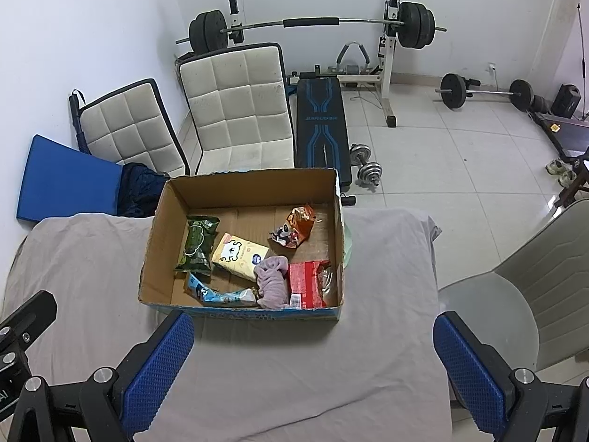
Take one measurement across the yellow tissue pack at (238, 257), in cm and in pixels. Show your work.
Actual size ≈ 6.6 cm
Opposite edges: (232, 274), (245, 240)
Size in the image = sqrt((245 - 232)^2 + (274 - 240)^2) = 36 px
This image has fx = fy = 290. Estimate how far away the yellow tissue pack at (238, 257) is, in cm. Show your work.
Depth = focal length * actual size / size in the image = 290 * 6.6 / 36 = 53.2 cm
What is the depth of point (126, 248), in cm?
58.1
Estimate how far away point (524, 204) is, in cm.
147.2
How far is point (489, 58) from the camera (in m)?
1.800
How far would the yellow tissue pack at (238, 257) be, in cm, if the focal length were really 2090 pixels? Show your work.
Depth = focal length * actual size / size in the image = 2090 * 6.6 / 36 = 383.2 cm
